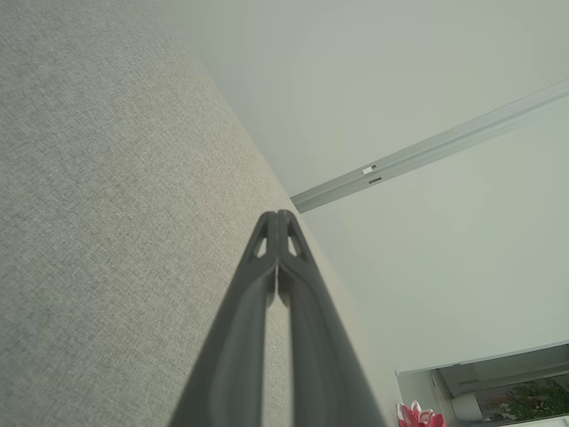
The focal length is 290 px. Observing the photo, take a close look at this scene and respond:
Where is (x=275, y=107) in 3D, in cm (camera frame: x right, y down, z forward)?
(-2.0, -26.5, 70.7)

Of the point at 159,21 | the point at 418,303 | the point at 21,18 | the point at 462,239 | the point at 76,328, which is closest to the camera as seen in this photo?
the point at 76,328

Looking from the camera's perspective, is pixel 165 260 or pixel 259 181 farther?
pixel 259 181

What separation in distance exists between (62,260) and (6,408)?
0.065 m

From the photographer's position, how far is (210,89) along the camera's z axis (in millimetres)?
367

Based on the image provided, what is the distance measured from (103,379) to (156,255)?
0.247 feet

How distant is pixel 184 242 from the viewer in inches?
8.46

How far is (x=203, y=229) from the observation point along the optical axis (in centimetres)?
23.9

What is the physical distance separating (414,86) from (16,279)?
74.7cm

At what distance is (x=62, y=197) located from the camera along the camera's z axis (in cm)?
14.8

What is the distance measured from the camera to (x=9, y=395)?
0.109 meters

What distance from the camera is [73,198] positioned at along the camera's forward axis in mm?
153

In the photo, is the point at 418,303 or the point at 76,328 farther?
the point at 418,303

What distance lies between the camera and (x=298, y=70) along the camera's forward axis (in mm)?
653

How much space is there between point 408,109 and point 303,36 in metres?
0.296

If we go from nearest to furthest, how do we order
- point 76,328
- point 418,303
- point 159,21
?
point 76,328 → point 159,21 → point 418,303

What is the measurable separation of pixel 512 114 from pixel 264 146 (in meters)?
0.589

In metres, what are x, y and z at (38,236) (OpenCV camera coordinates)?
(-0.121, 0.011, 0.133)

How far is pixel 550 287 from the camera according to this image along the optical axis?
95.0 cm

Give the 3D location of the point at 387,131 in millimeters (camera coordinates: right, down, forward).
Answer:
(257, -205, 719)

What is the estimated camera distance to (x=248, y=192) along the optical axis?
0.336 meters

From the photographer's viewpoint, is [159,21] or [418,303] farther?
[418,303]

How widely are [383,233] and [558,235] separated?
48.0 centimetres
